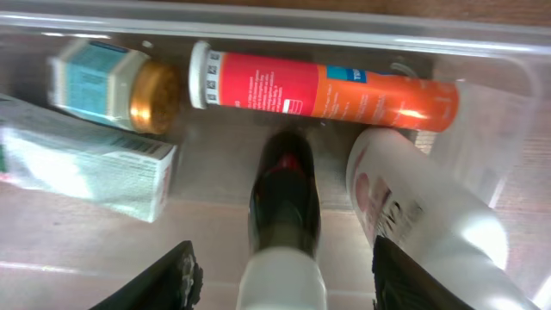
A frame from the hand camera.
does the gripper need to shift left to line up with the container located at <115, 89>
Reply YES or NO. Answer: YES
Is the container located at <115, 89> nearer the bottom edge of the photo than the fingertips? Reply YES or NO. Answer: NO
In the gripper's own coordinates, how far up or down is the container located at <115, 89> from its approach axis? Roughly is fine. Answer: up: 4 centimetres
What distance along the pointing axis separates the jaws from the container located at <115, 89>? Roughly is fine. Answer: 6 centimetres
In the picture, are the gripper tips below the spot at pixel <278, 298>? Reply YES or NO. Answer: NO
